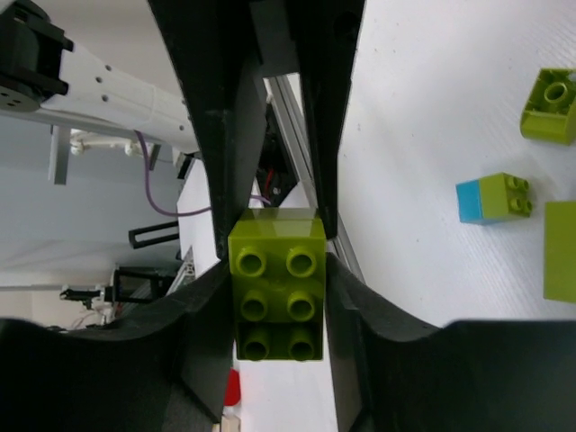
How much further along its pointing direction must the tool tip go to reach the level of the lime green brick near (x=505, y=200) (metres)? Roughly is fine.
It's 0.09 metres.
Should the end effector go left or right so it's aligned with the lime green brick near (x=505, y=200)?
Right, no doubt.
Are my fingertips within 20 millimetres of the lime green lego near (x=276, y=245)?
No
